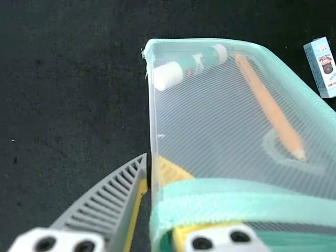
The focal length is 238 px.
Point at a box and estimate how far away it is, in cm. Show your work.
Pixel: (321, 68)
Opposite edges: (314, 40), (333, 97)
Size in pixels = √((333 − 314)² + (97 − 40)²) = 60 px
Real size ≈ 6.1 cm
Distance from the camera = focal length × real size ÷ size in pixels = 238 × 6.1 ÷ 60 = 24.2 cm
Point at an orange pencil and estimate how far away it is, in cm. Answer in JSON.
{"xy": [268, 108], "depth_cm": 21.0}
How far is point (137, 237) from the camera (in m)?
0.29
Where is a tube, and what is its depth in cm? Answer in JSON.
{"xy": [186, 68], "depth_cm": 24.8}
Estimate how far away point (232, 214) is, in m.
0.08
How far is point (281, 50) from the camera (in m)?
0.26
